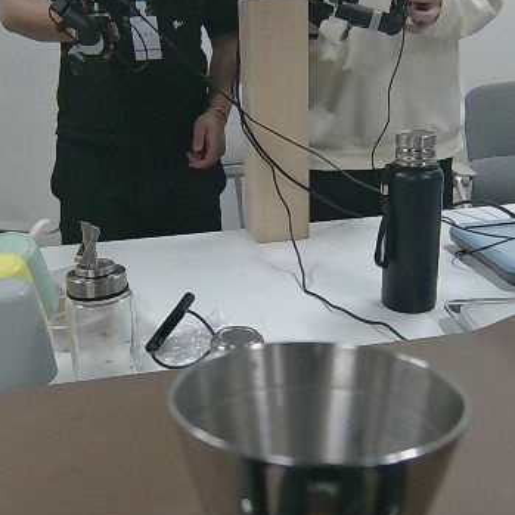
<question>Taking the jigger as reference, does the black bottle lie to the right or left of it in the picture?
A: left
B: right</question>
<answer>B</answer>
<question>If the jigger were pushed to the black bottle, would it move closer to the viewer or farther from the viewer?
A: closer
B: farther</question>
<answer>B</answer>
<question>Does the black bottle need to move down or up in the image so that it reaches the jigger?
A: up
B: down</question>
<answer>B</answer>
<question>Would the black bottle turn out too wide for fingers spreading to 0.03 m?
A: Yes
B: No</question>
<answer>A</answer>
